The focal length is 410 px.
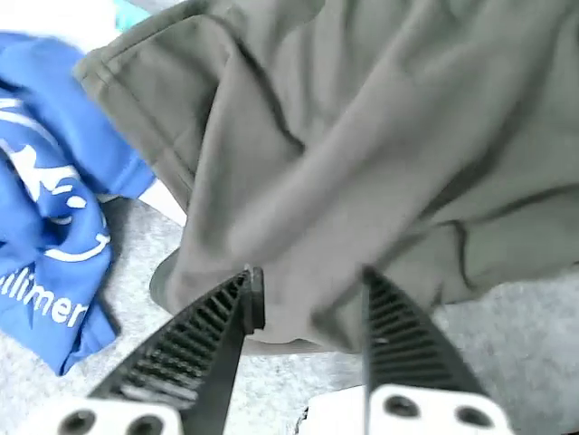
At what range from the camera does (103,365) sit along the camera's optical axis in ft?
0.944

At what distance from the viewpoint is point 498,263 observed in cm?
22.8

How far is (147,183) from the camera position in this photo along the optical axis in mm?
252

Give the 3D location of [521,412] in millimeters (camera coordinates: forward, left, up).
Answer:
(230, -135, -112)

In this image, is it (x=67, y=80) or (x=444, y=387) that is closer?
(x=444, y=387)

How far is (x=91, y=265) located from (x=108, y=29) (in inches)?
6.57

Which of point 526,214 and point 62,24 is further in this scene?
point 62,24

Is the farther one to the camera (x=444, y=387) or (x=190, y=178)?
(x=190, y=178)

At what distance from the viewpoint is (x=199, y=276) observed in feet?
0.812

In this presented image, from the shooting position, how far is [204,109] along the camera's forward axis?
0.247 m

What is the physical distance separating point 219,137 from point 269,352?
0.131m

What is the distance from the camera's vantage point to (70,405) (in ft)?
0.238

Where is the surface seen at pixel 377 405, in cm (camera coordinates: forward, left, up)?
(7.3, -1.7, -3.4)

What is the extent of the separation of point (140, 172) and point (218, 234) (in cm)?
6.0

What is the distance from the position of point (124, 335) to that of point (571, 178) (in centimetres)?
28.9

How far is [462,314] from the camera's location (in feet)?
0.783

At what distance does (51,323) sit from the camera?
0.851 ft
